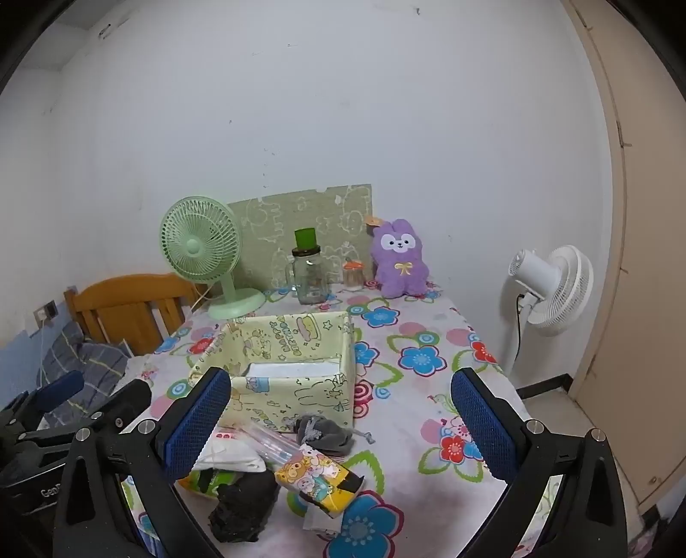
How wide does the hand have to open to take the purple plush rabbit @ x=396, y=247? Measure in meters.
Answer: about 0.119 m
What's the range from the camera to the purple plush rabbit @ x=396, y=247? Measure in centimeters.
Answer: about 64.9 cm
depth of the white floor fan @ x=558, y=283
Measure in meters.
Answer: about 0.562 m
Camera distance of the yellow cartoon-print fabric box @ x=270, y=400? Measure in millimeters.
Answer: about 275 mm
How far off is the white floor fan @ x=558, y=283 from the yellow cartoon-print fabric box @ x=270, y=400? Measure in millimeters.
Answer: about 767 mm
